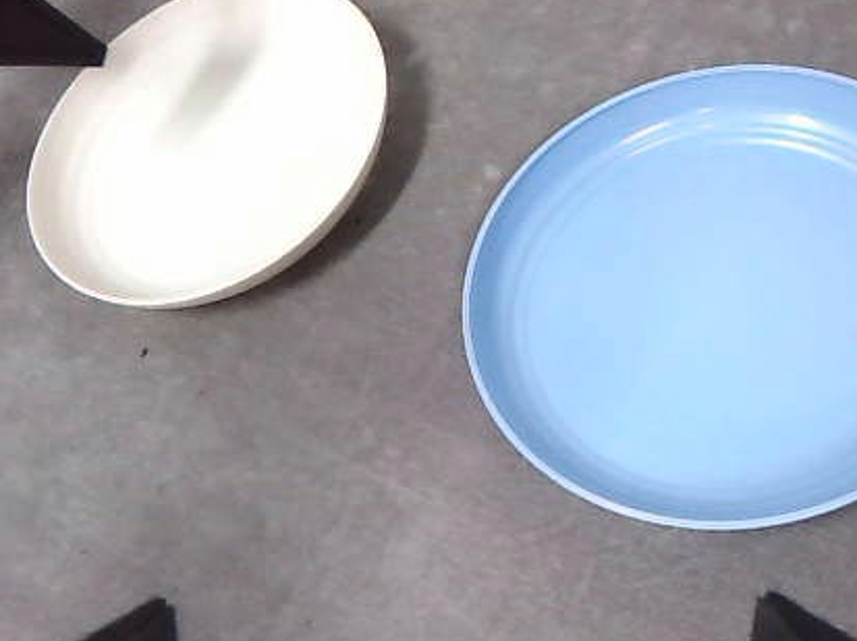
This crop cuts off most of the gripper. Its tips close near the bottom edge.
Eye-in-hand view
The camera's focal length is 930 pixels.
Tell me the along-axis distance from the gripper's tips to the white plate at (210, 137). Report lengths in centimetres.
41.0 cm in the pointing direction.
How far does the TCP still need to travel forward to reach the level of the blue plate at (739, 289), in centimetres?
Looks like 25.9 cm.
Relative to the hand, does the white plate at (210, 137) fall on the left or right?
Hmm, left.
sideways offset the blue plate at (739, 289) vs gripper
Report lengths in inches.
Probably 4.3 in to the right.
